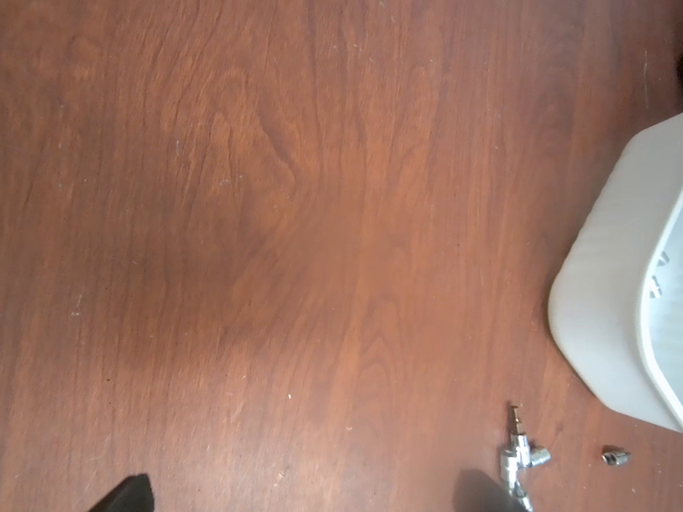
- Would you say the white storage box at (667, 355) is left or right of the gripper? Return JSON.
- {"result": "right"}
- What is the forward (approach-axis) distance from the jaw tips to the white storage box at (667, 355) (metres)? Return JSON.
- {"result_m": 0.179}
